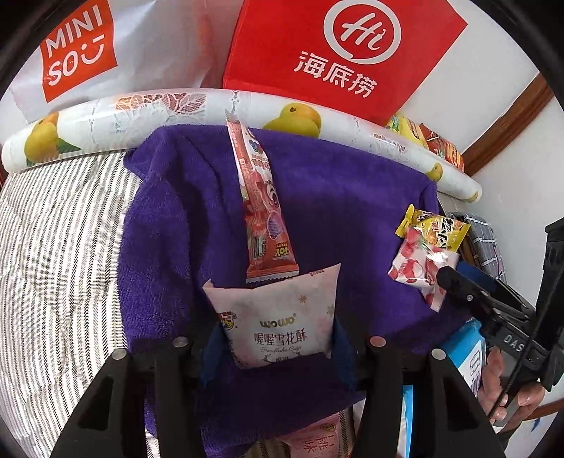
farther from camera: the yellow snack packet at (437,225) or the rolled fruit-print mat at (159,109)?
The yellow snack packet
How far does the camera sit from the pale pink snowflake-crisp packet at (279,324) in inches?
About 3.7 inches
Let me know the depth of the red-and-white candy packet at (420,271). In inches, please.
About 7.0 inches
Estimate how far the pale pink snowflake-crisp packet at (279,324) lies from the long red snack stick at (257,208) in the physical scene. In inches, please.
About 3.0 inches
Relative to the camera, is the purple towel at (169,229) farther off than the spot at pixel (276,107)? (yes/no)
No
